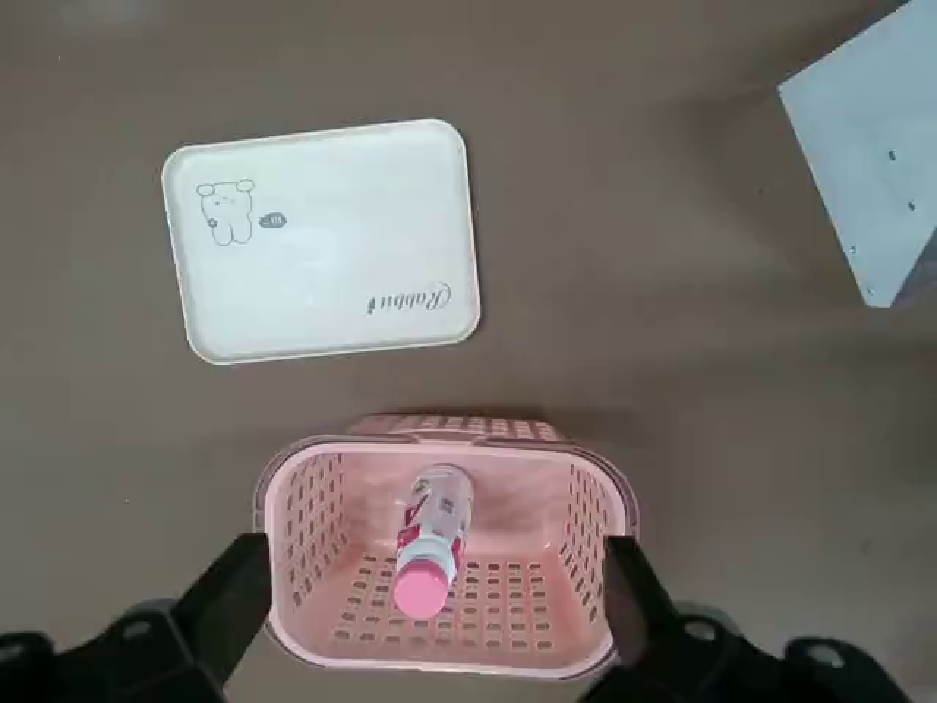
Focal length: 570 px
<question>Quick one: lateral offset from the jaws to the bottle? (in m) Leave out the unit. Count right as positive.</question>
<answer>-0.030</answer>
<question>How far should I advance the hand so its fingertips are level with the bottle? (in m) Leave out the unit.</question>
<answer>0.269</answer>
